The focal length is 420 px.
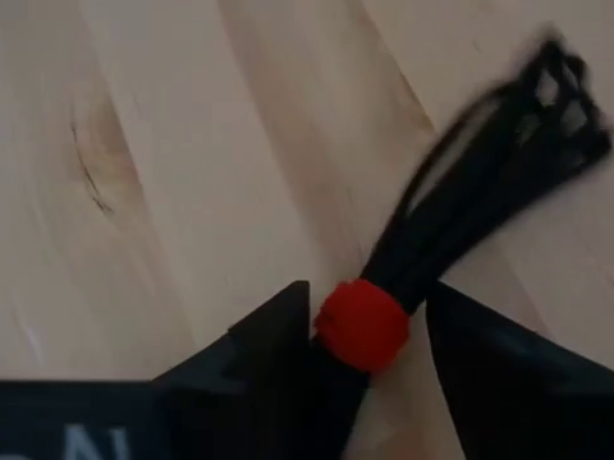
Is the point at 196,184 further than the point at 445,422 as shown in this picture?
Yes

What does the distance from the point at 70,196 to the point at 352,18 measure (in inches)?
4.20

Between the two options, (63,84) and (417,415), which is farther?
(63,84)

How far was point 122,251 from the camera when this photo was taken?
0.399 ft

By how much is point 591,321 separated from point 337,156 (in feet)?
0.28

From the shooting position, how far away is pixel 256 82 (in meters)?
0.14

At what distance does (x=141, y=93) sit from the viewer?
0.14m

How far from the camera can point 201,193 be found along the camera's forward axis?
126mm

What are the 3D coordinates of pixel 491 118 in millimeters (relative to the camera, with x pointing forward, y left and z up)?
(113, -52, 31)

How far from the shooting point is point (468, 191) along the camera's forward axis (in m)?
0.10

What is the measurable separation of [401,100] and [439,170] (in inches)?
1.17

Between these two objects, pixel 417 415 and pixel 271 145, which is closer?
pixel 417 415

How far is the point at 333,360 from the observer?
3.72 inches

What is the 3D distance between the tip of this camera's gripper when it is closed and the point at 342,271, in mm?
15

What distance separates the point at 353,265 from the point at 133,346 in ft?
0.21

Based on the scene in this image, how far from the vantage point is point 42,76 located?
0.459ft

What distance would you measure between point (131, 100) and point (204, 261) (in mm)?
59

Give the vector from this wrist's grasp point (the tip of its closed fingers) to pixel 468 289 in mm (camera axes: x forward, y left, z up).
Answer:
(3, -26, 4)

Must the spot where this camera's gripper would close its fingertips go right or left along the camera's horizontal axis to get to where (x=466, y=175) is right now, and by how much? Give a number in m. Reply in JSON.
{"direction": "right", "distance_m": 0.023}

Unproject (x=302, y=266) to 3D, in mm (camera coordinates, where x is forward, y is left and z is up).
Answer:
(118, 1, -10)

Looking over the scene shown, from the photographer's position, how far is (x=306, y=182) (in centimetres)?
12.5

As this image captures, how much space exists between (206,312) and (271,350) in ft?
0.17

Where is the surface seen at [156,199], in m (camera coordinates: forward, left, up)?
(0.126, 0.044, 0.009)

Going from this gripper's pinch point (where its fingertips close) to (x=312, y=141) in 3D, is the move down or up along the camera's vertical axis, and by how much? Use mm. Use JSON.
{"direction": "up", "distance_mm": 48}

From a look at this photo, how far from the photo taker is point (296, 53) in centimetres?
13.8
